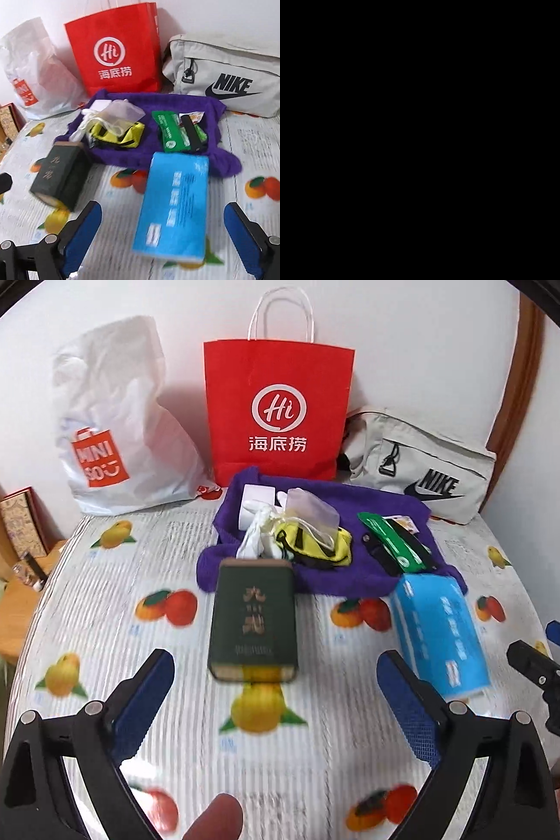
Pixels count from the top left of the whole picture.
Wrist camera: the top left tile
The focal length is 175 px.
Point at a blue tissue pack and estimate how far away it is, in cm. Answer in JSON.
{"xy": [174, 205], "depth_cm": 21.5}
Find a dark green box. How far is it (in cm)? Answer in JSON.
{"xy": [60, 179], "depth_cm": 25.1}
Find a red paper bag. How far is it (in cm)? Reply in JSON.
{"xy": [117, 49], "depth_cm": 37.2}
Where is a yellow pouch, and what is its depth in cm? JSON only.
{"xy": [128, 134], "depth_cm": 34.4}
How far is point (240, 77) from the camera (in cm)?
35.3
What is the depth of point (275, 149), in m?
0.330
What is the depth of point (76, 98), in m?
0.478
